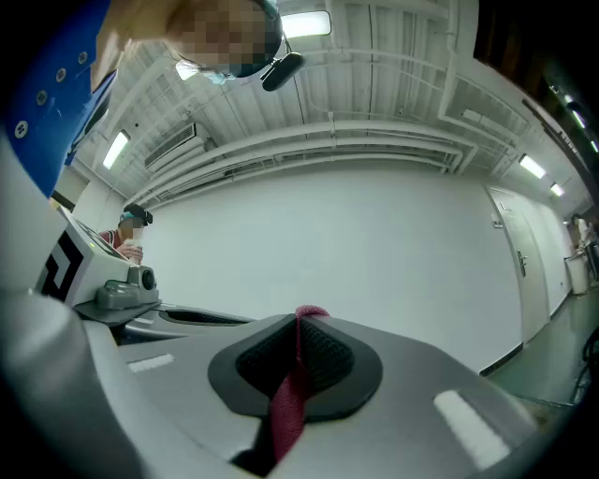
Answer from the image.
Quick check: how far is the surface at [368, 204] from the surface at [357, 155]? 55.9 centimetres
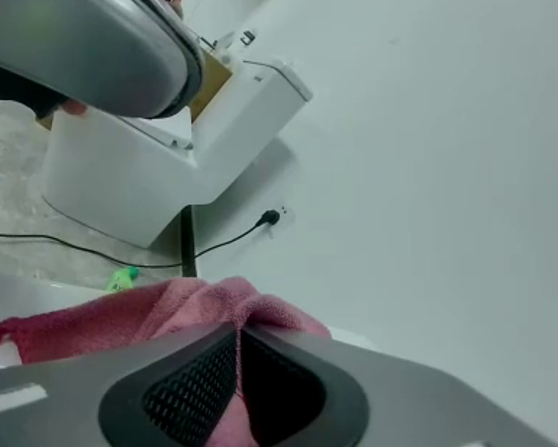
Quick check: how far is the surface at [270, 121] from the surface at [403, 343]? 52.5 centimetres
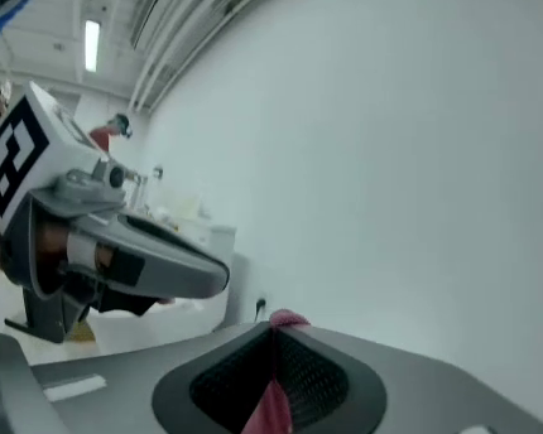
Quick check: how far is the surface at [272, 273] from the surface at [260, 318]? 21.3 centimetres
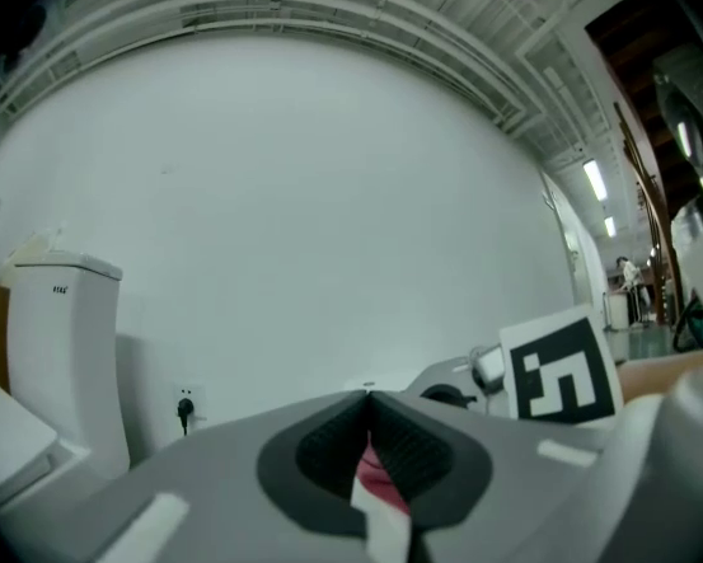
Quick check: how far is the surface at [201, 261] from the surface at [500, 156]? 189.6 centimetres
